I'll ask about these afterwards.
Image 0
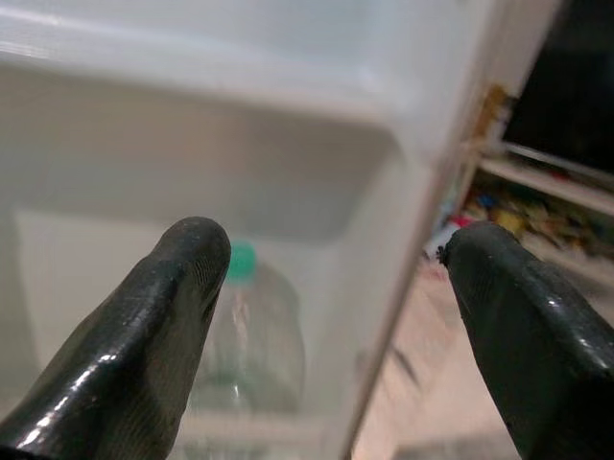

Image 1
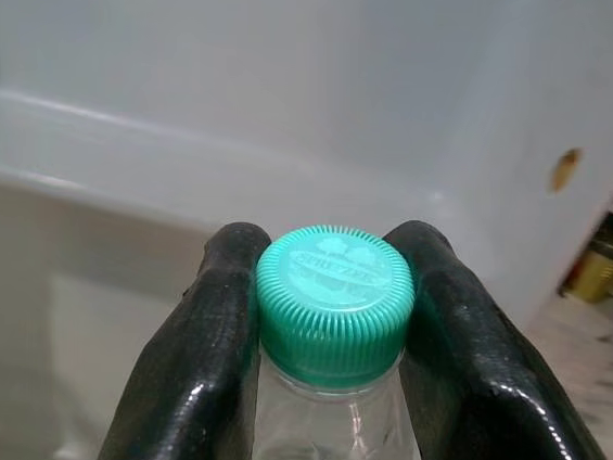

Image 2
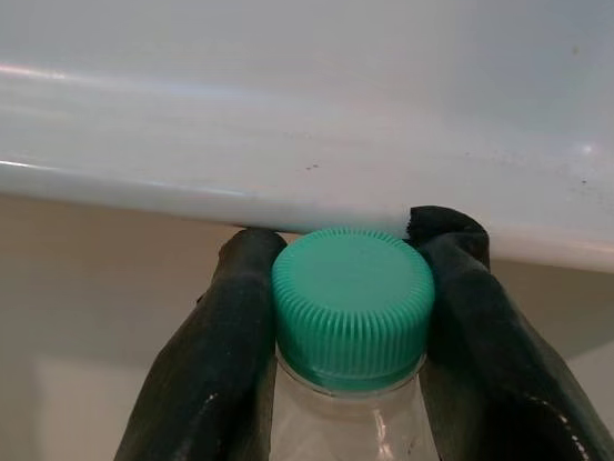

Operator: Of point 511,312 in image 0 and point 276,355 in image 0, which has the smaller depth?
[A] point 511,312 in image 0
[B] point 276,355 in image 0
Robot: A
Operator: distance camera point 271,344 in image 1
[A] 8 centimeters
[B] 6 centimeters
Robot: A
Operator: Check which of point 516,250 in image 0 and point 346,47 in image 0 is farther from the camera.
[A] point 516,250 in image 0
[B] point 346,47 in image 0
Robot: B
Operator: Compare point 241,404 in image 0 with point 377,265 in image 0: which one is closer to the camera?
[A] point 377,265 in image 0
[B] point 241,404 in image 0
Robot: A
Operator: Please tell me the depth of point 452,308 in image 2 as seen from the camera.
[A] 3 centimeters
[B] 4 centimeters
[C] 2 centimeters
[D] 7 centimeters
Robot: D
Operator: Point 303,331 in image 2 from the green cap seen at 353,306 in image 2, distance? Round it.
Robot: 1 centimeter
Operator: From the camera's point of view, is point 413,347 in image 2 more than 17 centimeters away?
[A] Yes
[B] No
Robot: B
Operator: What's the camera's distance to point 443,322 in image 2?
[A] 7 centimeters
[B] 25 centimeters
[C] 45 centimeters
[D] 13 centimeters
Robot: A
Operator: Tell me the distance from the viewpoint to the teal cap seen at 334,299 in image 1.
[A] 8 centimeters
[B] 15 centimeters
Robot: A
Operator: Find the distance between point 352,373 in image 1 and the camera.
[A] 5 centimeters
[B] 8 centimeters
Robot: B
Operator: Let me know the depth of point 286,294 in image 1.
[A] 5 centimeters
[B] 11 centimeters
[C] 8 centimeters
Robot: C
